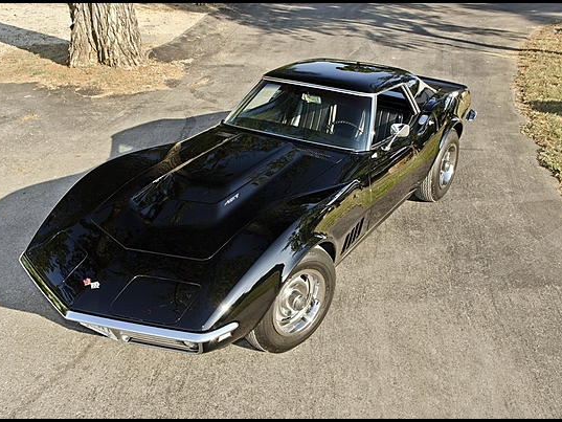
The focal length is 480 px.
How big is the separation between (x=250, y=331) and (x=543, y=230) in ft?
11.4

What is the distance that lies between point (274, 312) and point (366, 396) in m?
0.78

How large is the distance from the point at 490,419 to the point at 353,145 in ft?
7.39

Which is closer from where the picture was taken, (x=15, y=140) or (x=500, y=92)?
(x=15, y=140)

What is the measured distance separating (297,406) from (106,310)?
1.30 m

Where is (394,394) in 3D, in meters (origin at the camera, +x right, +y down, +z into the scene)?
(0.71, 1.16, 3.03)

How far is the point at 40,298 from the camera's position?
12.4ft

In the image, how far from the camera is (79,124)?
294 inches

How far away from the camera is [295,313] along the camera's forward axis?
3.36 m

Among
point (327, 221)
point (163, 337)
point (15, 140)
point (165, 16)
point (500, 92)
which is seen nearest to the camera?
point (163, 337)

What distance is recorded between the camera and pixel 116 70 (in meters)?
9.83

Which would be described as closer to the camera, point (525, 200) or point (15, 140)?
point (525, 200)

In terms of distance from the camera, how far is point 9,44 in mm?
11662

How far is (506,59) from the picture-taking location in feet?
38.1

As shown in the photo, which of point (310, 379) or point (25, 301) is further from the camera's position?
point (25, 301)

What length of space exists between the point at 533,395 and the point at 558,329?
77cm

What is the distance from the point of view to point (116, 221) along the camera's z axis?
133 inches

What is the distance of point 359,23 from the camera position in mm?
15900

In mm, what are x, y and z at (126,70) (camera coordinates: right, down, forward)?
(-3219, -2913, 9907)

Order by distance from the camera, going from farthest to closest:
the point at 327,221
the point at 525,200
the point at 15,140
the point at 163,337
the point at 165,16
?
the point at 165,16 > the point at 15,140 > the point at 525,200 > the point at 327,221 > the point at 163,337

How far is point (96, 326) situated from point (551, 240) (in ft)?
13.8

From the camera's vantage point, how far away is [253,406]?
2.94 meters

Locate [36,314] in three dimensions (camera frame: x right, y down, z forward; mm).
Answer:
(-1865, 789, 3622)
